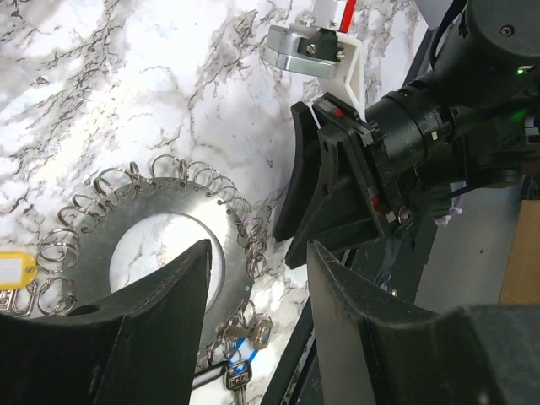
Forward distance along the gripper's pointing direction, fingertips to the yellow tag?
The forward distance from the fingertips along the gripper's pointing direction to the yellow tag is 1.6 centimetres.
How much left-right adjustment before the fingers are lined up with the yellow tag?
The lateral move that lines the hand up with the yellow tag is 14.4 centimetres left.
